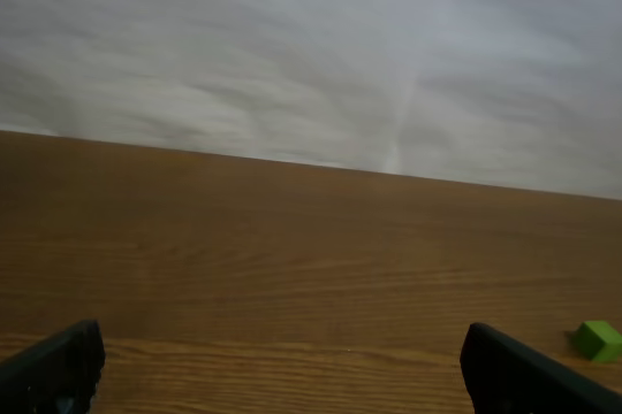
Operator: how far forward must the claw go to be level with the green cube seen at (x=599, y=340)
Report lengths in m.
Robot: 0.200
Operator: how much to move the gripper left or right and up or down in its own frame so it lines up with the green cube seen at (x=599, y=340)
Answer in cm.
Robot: right by 28.6 / down by 19.0
